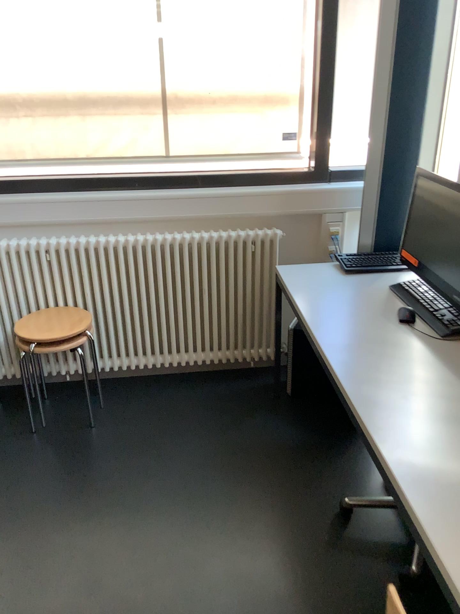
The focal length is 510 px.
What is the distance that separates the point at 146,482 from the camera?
2.13 m

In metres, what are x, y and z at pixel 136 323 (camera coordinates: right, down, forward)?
(-0.49, 0.13, 2.72)

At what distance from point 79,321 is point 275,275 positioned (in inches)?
39.9

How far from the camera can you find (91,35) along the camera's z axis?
2428mm

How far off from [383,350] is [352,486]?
0.74 metres

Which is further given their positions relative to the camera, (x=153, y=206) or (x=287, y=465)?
(x=153, y=206)

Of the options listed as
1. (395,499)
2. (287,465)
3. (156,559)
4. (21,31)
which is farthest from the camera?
(21,31)

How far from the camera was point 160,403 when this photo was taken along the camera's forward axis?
2670 millimetres

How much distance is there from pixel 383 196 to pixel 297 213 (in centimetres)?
45

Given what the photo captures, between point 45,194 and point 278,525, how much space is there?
1.80 metres

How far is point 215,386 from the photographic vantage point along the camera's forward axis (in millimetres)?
2805

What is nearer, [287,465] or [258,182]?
[287,465]

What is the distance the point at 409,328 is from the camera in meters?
1.81

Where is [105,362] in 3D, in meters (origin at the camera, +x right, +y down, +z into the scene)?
(-0.67, 0.34, 2.77)

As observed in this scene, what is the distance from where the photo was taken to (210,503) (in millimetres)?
2016

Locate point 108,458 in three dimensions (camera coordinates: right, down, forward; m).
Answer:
(-0.54, 0.70, 2.27)

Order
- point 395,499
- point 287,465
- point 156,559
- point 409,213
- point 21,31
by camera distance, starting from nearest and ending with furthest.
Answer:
point 395,499 < point 156,559 < point 409,213 < point 287,465 < point 21,31

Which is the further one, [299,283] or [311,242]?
[311,242]

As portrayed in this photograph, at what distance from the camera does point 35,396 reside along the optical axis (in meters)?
2.50

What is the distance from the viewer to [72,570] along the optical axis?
1748 millimetres

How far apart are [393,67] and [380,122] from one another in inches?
8.7

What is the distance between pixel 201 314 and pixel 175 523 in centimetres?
111

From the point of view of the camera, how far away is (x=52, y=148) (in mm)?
2604
